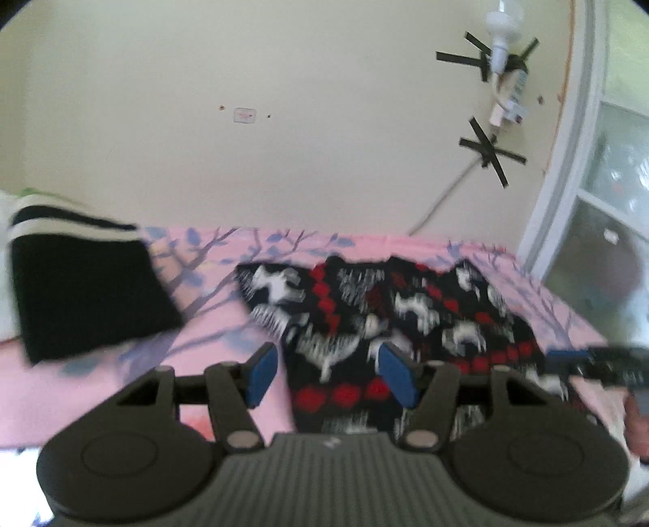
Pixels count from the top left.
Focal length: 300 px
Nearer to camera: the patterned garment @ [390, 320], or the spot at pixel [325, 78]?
The patterned garment @ [390, 320], it seems.

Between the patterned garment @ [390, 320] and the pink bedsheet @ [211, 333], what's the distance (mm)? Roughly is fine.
I get 200 mm.

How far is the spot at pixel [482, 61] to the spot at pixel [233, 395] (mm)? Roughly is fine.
Around 691 mm, point to point.

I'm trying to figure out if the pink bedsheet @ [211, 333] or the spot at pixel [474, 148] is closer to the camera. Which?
The pink bedsheet @ [211, 333], I think.

